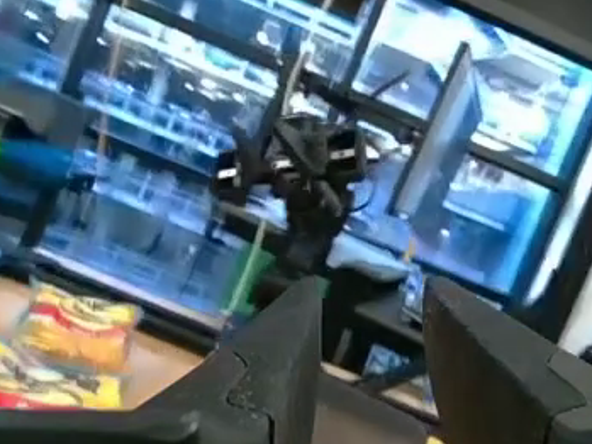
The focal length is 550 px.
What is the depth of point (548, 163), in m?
3.44
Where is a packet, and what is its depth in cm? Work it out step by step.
Location: (73, 326)
Endpoints: (23, 317), (129, 343)
Apparent span = √((129 − 23)² + (343 − 317)²) = 109 px
True span ≈ 10.7 cm
Distance = focal length × true span / apparent span = 550 × 10.7 / 109 = 54.0 cm
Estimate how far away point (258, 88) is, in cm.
325.1
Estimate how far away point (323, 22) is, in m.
3.25
